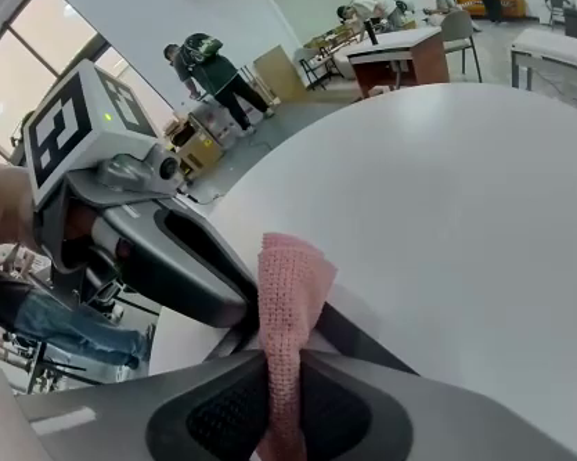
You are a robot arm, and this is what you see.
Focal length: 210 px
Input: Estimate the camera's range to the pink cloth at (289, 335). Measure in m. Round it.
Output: 0.09 meters
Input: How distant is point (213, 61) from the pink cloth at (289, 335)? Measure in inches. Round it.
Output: 122 inches
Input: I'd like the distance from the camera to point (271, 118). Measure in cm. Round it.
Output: 288 centimeters
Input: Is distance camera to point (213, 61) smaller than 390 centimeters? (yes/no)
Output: Yes
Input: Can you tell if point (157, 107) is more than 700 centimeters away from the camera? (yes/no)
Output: No
